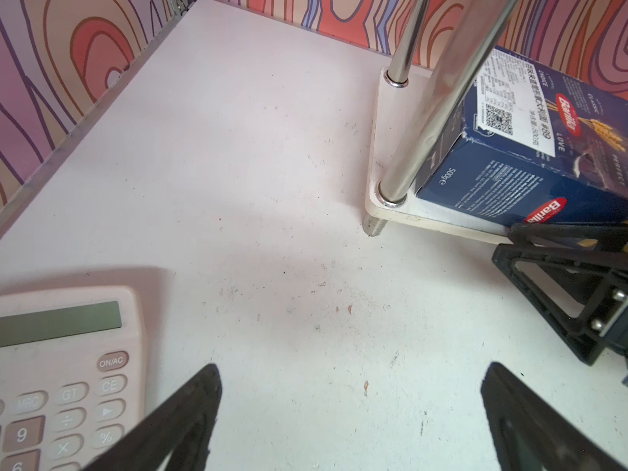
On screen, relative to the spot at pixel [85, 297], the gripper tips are lower.
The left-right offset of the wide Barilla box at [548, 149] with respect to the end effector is 15.5 cm right.
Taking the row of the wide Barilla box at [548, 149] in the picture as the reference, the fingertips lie below it.
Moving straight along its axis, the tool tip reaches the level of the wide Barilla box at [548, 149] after 14.7 cm.
